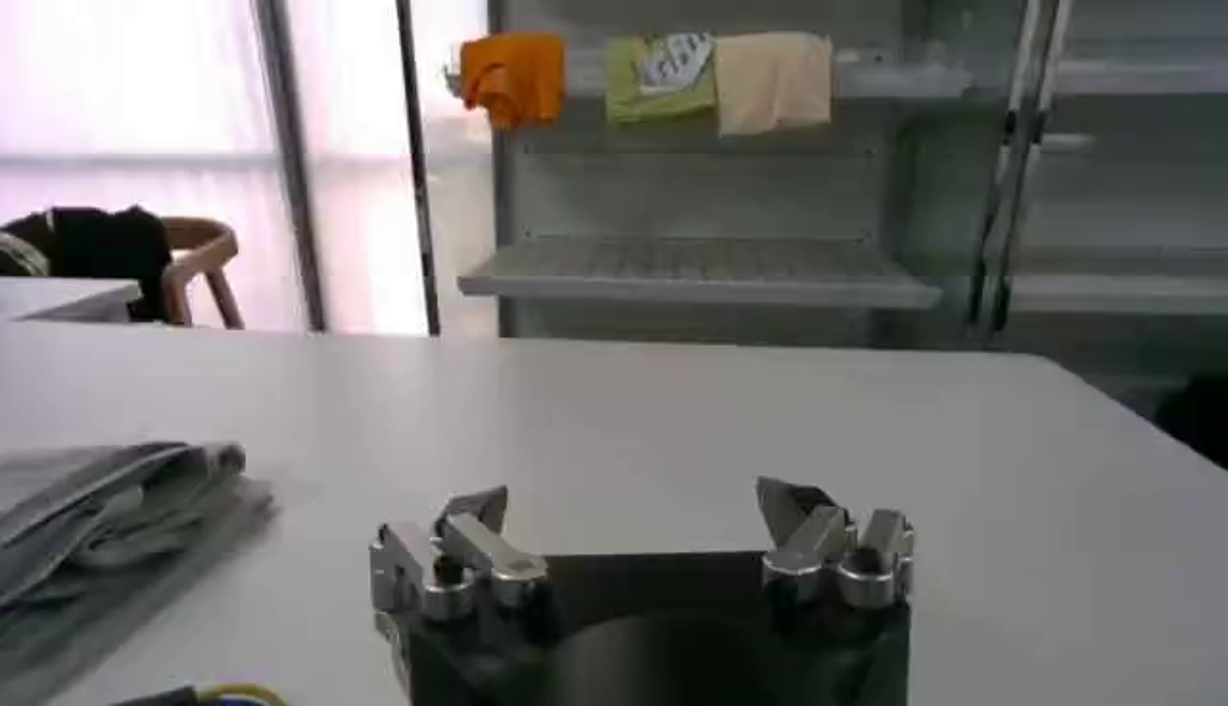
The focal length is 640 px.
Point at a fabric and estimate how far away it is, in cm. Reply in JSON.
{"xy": [774, 64], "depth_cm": 105.5}
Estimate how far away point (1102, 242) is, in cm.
143.5
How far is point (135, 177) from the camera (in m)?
1.939
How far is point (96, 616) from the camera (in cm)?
30.0
